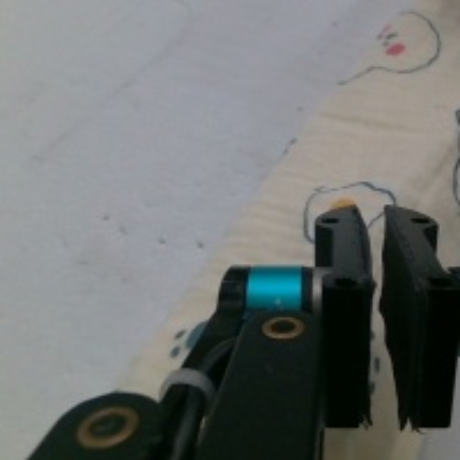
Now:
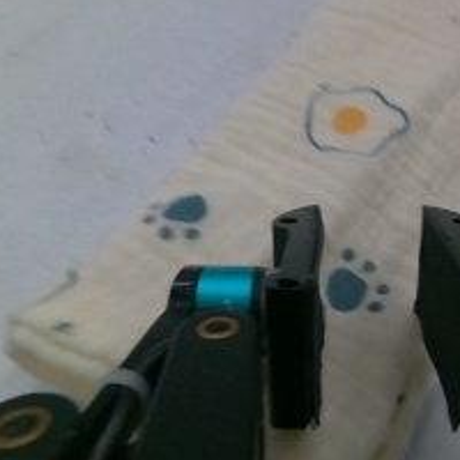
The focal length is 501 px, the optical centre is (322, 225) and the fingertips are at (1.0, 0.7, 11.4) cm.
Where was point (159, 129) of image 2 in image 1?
[169, 231]
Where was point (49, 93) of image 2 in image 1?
[69, 197]
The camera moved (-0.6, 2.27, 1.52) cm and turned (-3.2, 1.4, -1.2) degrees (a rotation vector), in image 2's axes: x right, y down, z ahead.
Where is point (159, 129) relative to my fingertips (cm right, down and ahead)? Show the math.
Match in image 1: (169, 231)
Lens distortion: small
Without the rotation = (169, 231) rotated by (3.2, -1.4, 1.2) degrees = (156, 200)
Parallax in y = 200 - 129 = 71 px
Pixels from centre = 200 - 225 = -25 px
Depth = (focal length * move down - pixels from centre * move ahead) / parallax = (501 * 2.27 - (-25) * 1.52) / 71 = (1137.27 - (-38)) / 71 = 1175.27 / 71 = 16.6 cm
Right of the camera = (x - centre x) * depth / focal length = (159 - 322) * 16.6 / 501 = -5.4 cm
Down from the camera = (y - centre y) * depth / focal length = (129 - 225) * 16.6 / 501 = -3.2 cm
From the fingertips = (right, down, depth) - fingertips = (-5.4, -3.2, 16.6) - (1.0, 0.7, 11.4) = (-6.4, -3.9, 5.2) cm
If I closed now, would that point be between the fingertips? no
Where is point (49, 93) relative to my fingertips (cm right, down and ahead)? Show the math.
Match in image 1: (69, 197)
Lens distortion: small
Without the rotation = (69, 197) rotated by (3.2, -1.4, 1.2) degrees = (53, 163)
Parallax in y = 163 - 93 = 70 px
Pixels from centre = 163 - 225 = -62 px
Depth = (focal length * move down - pixels from centre * move ahead) / parallax = (501 * 2.27 - (-62) * 1.52) / 70 = (1137.27 - (-94.24)) / 70 = 1231.51 / 70 = 17.6 cm
Right of the camera = (x - centre x) * depth / focal length = (49 - 322) * 17.6 / 501 = -9.6 cm
Down from the camera = (y - centre y) * depth / focal length = (93 - 225) * 17.6 / 501 = -4.6 cm
From the fingertips = (right, down, depth) - fingertips = (-9.6, -4.6, 17.6) - (1.0, 0.7, 11.4) = (-10.6, -5.3, 6.2) cm
If I closed now, would that point be between the fingertips? no
